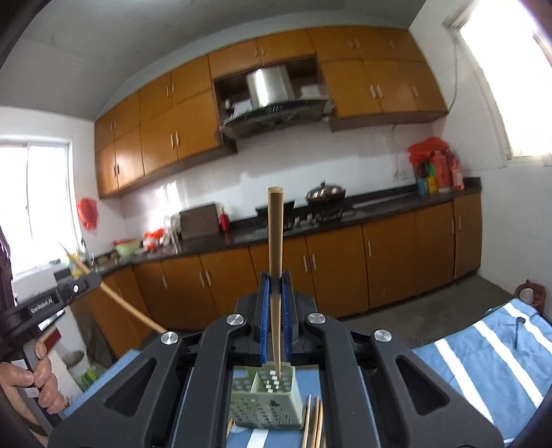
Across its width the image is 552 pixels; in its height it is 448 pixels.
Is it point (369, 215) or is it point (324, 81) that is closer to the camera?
point (369, 215)

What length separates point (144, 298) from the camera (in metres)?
1.638

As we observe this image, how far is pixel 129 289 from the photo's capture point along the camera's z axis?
1.496 meters

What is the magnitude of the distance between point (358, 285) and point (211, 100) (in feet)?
6.050

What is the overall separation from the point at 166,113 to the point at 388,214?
2.002 m

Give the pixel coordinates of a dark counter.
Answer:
(380, 207)

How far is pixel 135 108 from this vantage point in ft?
5.205

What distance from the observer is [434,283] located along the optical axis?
1.307 metres

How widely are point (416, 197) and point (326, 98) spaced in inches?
42.18

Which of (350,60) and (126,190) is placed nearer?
(350,60)

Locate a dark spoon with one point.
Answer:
(520, 319)

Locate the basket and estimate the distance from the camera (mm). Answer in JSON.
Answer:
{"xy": [266, 403], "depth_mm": 228}

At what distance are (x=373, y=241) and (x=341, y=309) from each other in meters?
0.555

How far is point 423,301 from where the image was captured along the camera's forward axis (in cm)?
130.7

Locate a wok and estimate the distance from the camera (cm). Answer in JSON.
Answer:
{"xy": [326, 193], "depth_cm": 150.9}

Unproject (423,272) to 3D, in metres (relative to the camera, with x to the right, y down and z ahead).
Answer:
(1.119, 0.372, 1.307)

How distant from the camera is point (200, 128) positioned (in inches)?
60.90

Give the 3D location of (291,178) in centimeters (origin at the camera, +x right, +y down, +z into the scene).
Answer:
(13.7, -41.3, 190.1)

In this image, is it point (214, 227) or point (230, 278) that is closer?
point (230, 278)

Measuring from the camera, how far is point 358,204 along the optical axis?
1.809 metres

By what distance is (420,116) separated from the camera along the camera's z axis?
1457 millimetres
